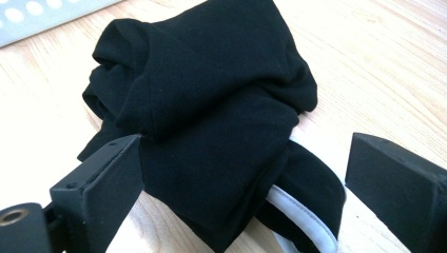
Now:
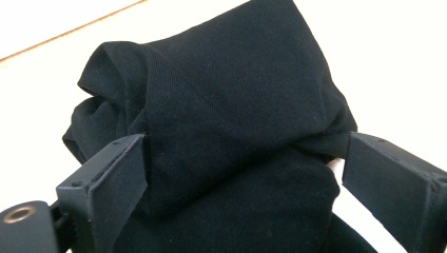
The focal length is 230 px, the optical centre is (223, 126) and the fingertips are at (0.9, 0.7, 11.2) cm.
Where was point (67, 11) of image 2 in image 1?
out of view
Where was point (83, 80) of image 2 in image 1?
[97, 51]
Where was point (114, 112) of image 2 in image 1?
[125, 71]
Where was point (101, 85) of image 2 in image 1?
[113, 54]
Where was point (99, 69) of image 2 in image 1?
[111, 41]
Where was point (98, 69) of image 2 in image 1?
[110, 41]
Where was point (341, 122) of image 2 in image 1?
[302, 78]
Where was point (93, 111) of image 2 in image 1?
[107, 71]
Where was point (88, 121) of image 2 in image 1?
[105, 78]
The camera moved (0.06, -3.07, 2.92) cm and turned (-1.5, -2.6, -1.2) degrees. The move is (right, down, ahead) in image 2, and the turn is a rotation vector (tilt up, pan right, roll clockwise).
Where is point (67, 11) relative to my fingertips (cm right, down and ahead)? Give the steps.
In image 1: out of view, so can't triangulate
Depth by eye ≈ 17.5 cm
Right of the camera ≈ -11.9 cm
Down from the camera ≈ -8.9 cm
From the fingertips = (right, down, depth) − fingertips = (-11.9, -8.9, 17.5) − (0.9, 0.7, 11.2) = (-12.8, -9.6, 6.3) cm
Between the fingers? no
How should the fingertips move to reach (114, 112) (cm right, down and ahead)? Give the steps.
In image 1: (125, 71)
Lens distortion: small
Without the rotation = (125, 71) rotated by (1.5, 2.6, 1.2) degrees = (138, 64)
Parallax in y = 64 − 112 = -48 px
Pixels from centre = 64 − 126 = -62 px
Depth = (focal length × move down − pixels from centre × move ahead) / parallax = (230 × (-3.07) − (-62) × 2.92) / (-48) = (-706.1 − (-181.04)) / (-48) = -525.06 / (-48) = 10.9 cm
Right of the camera = (x − centre x) × depth / focal length = (114 − 223) × 10.9 / 230 = -5.2 cm
Down from the camera = (y − centre y) × depth / focal length = (112 − 126) × 10.9 / 230 = -0.7 cm
From the fingertips = (right, down, depth) − fingertips = (-5.2, -0.7, 10.9) − (0.9, 0.7, 11.2) = (-6.1, -1.4, -0.3) cm
Between the fingers? no
